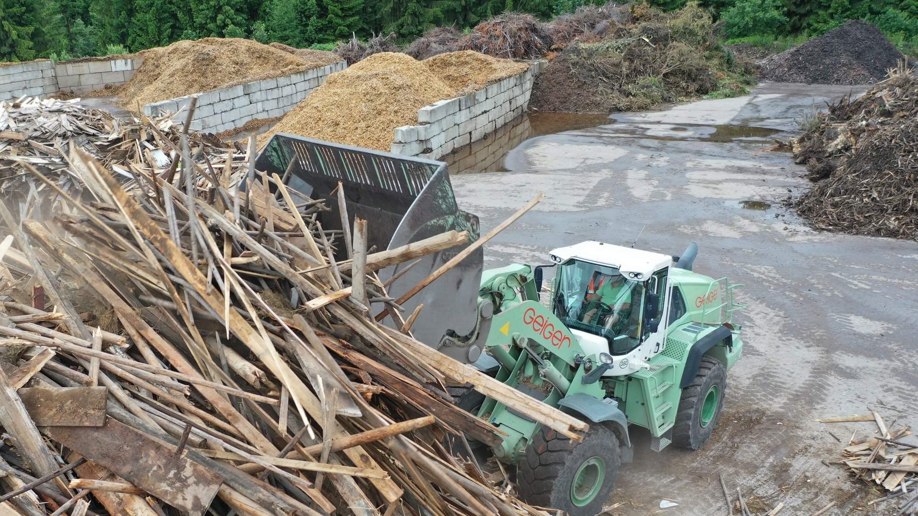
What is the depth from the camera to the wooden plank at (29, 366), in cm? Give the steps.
Opposite edges: (11, 385), (53, 350)
True size across the view ≈ 23.4 cm
Apparent size = √((53 − 11)² + (385 − 350)²) = 55 px
Focal length ≈ 690 px
Distance = focal length × true size / apparent size = 690 × 23.4 / 55 = 293.6 cm
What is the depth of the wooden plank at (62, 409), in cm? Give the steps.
Opposite edges: (18, 394), (107, 394)
True size across the view ≈ 36.8 cm
Apparent size = 107 − 18 = 89 px
Distance = focal length × true size / apparent size = 690 × 36.8 / 89 = 285.3 cm
